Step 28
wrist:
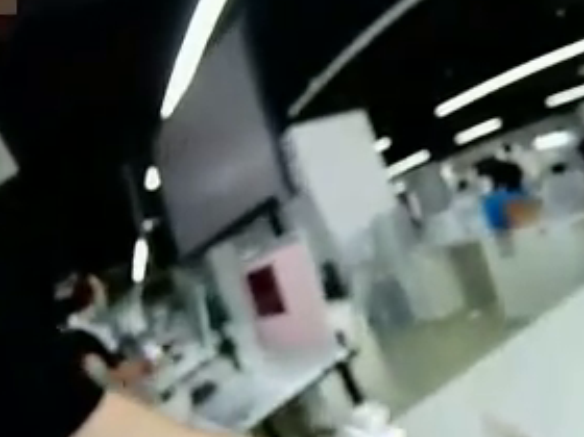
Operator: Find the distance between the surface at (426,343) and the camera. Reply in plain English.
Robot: Roughly 3.35 m from the viewpoint.
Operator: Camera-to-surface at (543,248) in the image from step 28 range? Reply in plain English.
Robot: Depth: 2.45 m.
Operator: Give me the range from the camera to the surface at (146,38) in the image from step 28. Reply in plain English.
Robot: Estimated at 2.69 m.
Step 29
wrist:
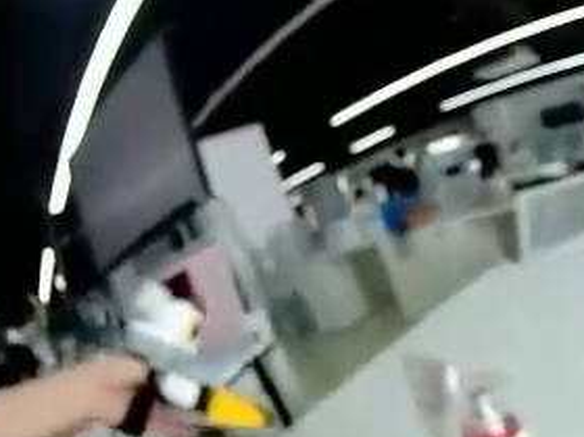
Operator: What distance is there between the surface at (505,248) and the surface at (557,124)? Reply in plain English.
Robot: It comes to 2.99 m.
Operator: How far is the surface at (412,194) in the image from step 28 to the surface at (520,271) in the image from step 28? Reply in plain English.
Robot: Roughly 2.84 m.
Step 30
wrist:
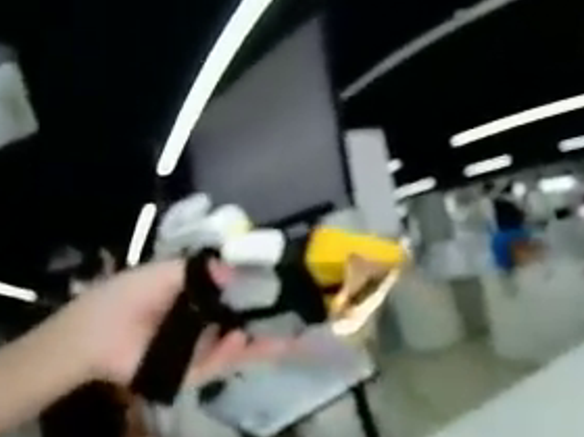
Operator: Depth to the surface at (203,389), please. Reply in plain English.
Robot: About 0.95 m.
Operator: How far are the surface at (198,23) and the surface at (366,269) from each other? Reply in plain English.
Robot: I'd say 2.95 m.
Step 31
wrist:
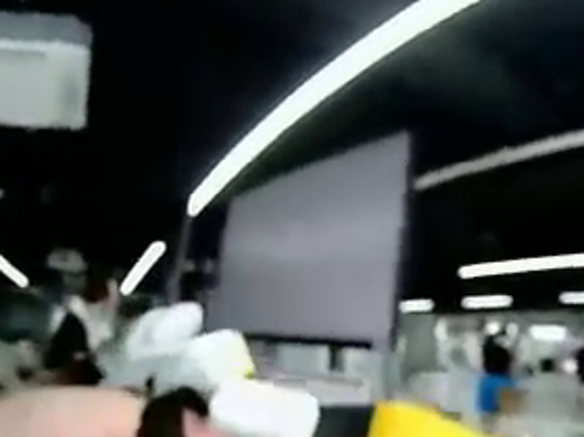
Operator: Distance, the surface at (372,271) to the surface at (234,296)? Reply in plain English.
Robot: I get 0.46 m.
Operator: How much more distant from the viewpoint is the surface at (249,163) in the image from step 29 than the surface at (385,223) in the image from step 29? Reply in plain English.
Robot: 1.88 m behind.
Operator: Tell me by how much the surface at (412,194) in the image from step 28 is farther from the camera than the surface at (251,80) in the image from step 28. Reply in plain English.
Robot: My estimate is 4.70 m.
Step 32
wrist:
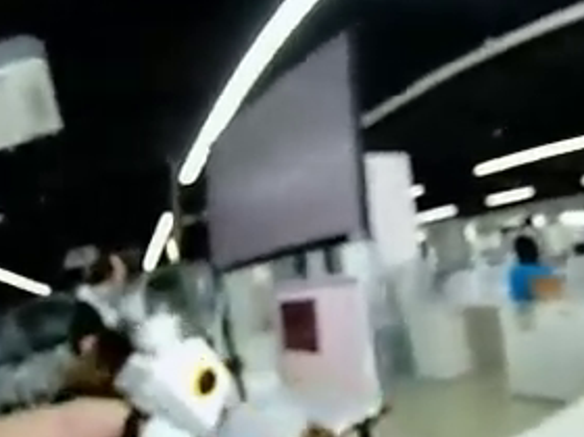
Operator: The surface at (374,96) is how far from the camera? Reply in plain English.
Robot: I'd say 4.03 m.
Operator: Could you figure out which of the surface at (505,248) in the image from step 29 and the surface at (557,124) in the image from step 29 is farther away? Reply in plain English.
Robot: The more distant is the surface at (557,124) in the image from step 29.
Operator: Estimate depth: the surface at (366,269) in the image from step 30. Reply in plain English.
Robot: 0.21 m.
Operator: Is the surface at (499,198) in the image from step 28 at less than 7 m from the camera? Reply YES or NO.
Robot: YES
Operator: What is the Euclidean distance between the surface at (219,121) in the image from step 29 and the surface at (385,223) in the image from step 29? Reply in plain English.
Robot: Just about 2.66 m.
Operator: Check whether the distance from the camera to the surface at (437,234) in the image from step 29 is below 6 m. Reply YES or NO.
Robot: YES
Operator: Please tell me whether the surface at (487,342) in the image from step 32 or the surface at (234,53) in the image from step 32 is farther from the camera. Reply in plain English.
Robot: The surface at (487,342) in the image from step 32, by depth.
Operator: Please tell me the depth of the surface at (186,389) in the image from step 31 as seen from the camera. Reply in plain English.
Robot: The camera is 0.15 m from the surface at (186,389) in the image from step 31.
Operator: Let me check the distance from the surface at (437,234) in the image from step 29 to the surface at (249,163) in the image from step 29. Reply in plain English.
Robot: About 2.88 m.
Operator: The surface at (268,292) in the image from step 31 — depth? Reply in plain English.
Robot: I'd estimate 0.89 m.
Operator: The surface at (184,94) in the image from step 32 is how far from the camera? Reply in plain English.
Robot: Somewhere near 3.36 m.
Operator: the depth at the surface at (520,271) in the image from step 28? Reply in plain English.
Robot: Maybe 2.64 m.
